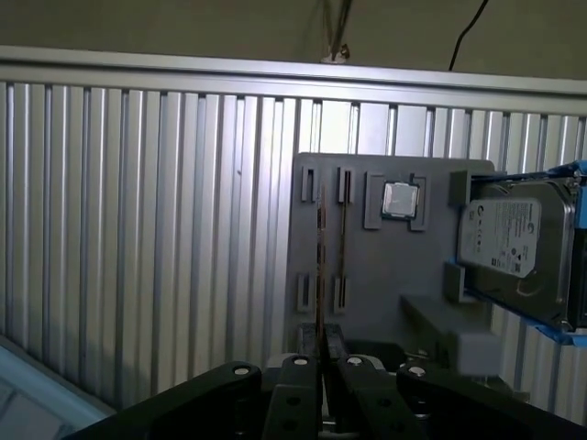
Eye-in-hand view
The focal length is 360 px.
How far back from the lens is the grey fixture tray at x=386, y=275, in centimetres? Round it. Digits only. 37
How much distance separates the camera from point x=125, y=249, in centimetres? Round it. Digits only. 38
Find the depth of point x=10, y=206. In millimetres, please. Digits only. 381
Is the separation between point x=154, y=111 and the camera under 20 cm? Nope.
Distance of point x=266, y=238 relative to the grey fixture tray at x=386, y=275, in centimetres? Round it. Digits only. 13
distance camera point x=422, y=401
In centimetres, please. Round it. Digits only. 11
